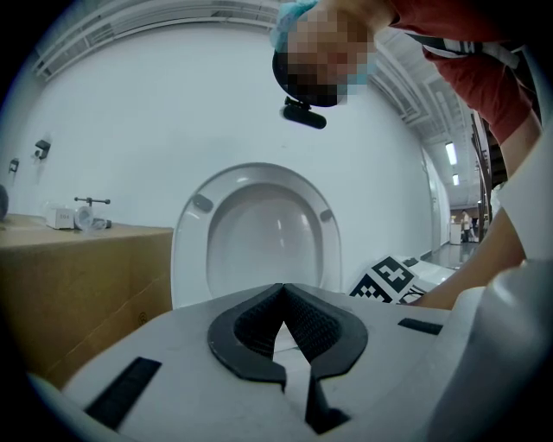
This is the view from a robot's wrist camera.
Question: What's the front-to-back distance from the point at 192,210 to the point at 164,283, relative to the camera? Round it.
Answer: 7 centimetres.

Question: Tell me if the point at 382,135 is farther away than the point at 210,243. Return a boolean.
Answer: True

Question: Tell me which of the upright seat at 187,250 and the point at 261,268 sits nearer to the lens.
Answer: The upright seat at 187,250.

